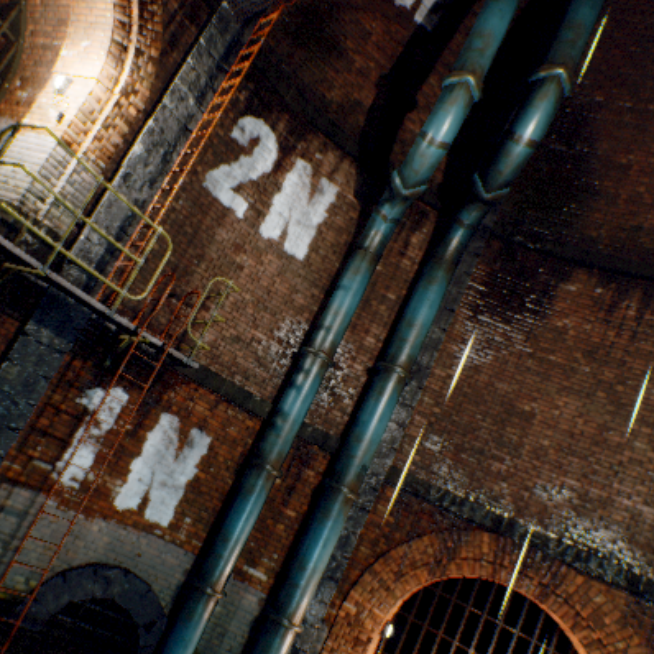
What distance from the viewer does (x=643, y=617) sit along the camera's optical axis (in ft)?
25.3

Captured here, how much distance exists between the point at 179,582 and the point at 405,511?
3837 millimetres

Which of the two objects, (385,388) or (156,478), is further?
(385,388)

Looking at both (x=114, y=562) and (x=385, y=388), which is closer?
(x=114, y=562)

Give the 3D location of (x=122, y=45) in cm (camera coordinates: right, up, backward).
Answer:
(-283, 384, -717)

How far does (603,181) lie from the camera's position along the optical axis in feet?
35.1

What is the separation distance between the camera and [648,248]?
1017 centimetres

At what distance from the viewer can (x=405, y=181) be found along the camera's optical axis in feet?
28.3

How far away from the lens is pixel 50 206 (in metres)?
6.54

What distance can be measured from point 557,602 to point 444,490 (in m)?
2.18

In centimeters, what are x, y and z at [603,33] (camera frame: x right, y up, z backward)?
(493, 529, -1081)

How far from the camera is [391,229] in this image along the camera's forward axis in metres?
9.45

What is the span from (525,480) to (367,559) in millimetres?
2861

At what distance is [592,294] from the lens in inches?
395

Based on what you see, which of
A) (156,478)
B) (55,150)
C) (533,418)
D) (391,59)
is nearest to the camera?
(55,150)

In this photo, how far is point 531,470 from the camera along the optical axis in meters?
8.96

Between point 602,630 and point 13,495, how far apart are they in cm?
842

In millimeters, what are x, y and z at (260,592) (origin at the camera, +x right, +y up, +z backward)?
(-1088, -4297, -8135)

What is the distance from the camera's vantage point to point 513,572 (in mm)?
8381

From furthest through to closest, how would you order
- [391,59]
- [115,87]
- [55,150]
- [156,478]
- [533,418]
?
[391,59] → [533,418] → [156,478] → [115,87] → [55,150]

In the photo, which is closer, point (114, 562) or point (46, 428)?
point (46, 428)

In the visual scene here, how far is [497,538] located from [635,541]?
1854 millimetres

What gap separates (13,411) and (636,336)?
385 inches
